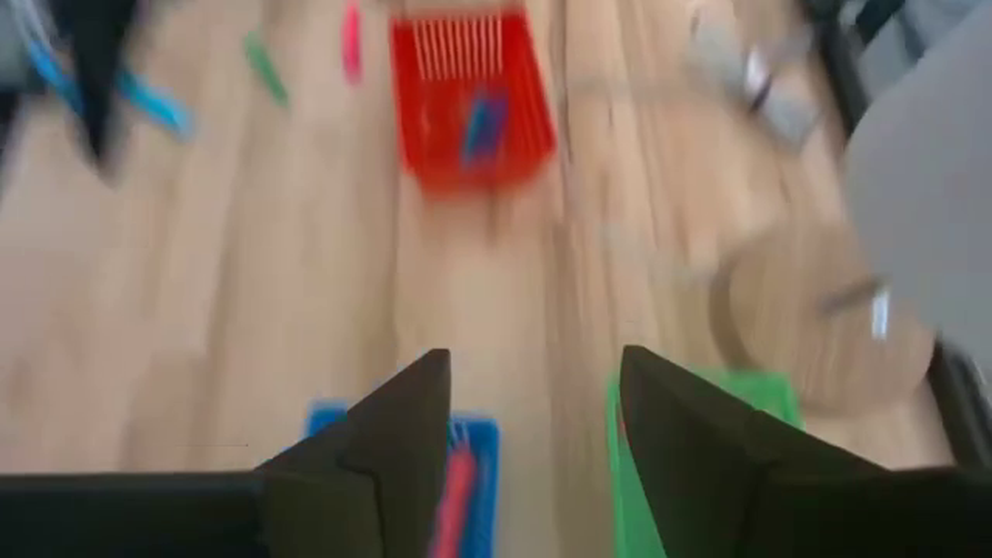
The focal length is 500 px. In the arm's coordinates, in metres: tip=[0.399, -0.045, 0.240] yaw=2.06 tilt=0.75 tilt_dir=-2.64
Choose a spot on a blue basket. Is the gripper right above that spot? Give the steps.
Blue basket: pixel (487, 481)
Spot straight below the gripper: (510, 450)
Gap right in the image: about -0.014 m
Gap up in the image: about -0.021 m
Image right, in the arm's axes = (cos(yaw), sin(yaw)) = (cos(2.06), sin(2.06)) = (-0.470, 0.883)
Image up, in the arm's axes = (-sin(yaw), cos(yaw)) = (-0.883, -0.470)
Move = gap right * image right + gap up * image up = -0.014 * (-0.470, 0.883) + (-0.021) * (-0.883, -0.470) = (0.025, -0.002) m
Goal = tip + move = (0.399, -0.045) + (0.025, -0.002) = (0.424, -0.047) m
Length of the move = sqrt(0.025^2 + (-0.002)^2) = 0.025 m
Lined up (within 0.02 m)? 0.025 >= 0.02, so no
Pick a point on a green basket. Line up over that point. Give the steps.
Green basket: pixel (763, 389)
Spot straight below the gripper: (510, 450)
Gap right in the image: about 0.157 m
Gap up in the image: about 0.033 m
Image right, in the arm's axes = (cos(yaw), sin(yaw)) = (cos(2.06), sin(2.06)) = (-0.470, 0.883)
Image up, in the arm's axes = (-sin(yaw), cos(yaw)) = (-0.883, -0.470)
Move = gap right * image right + gap up * image up = 0.157 * (-0.470, 0.883) + 0.033 * (-0.883, -0.470) = (-0.103, 0.123) m
Goal = tip + move = (0.399, -0.045) + (-0.103, 0.123) = (0.296, 0.078) m
Length of the move = sqrt((-0.103)^2 + 0.123^2) = 0.160 m
Lined up before the move (within 0.02 m)? 0.160 >= 0.02, so no
